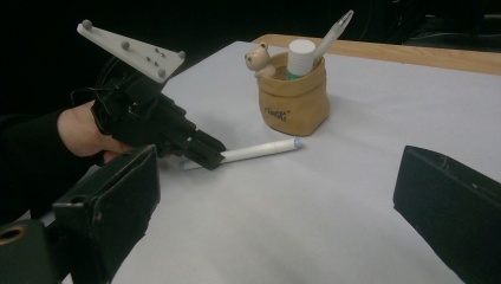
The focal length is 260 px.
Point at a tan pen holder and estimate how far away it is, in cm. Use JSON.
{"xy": [294, 105], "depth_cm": 27.7}
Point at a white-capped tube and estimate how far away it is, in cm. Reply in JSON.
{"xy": [291, 144], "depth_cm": 28.8}
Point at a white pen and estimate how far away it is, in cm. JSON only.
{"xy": [338, 27], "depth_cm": 25.2}
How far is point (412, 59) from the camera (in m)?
0.40
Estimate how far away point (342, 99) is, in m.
0.34
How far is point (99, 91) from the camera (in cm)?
23.6
